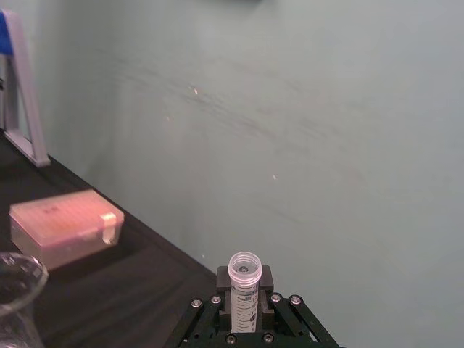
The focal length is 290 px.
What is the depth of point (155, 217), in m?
0.969
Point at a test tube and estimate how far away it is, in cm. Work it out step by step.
Location: (245, 270)
Edge pixels: (230, 292), (257, 292)
Span in the image = 257 − 230 = 27 px
Actual span ≈ 1.4 cm
Depth = focal length × actual span / span in the image = 290 × 1.4 / 27 = 15.0 cm
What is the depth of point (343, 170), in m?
0.635
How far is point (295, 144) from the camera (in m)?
0.683
